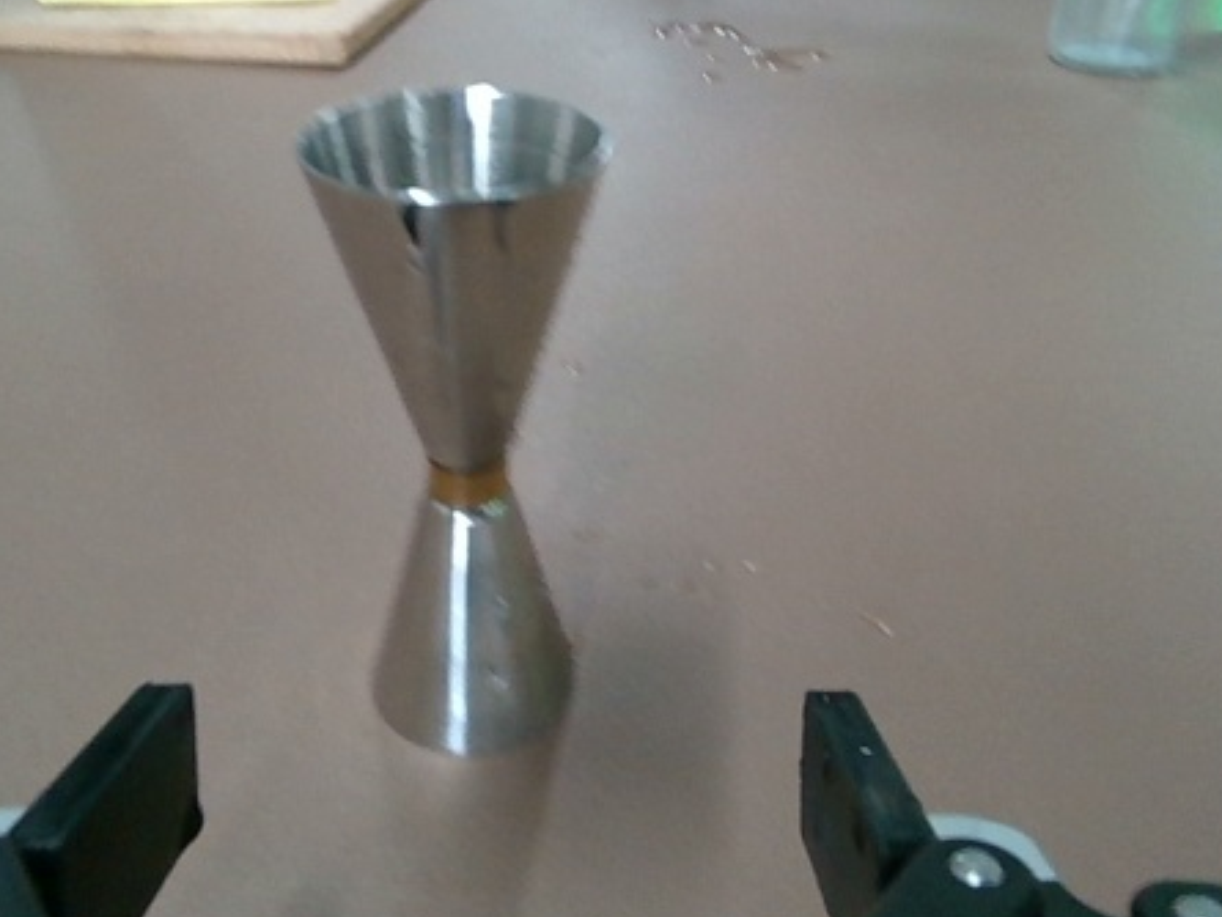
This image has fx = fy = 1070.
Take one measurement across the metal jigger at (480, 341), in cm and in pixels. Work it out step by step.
Physical size ≈ 12.3 cm
Endpoints: (445, 91), (536, 735)
Size in the image = √((536 − 445)² + (735 − 91)²) = 650 px
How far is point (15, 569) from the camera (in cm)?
23.9
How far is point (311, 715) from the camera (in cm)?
20.6
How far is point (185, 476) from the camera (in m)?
0.270
